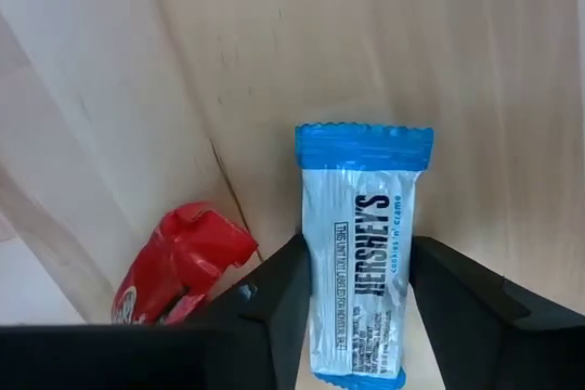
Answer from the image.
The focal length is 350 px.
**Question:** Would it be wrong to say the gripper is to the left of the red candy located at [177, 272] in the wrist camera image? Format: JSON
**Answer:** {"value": "yes"}

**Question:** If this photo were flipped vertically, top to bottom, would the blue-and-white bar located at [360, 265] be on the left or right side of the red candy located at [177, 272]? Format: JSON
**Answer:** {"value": "right"}

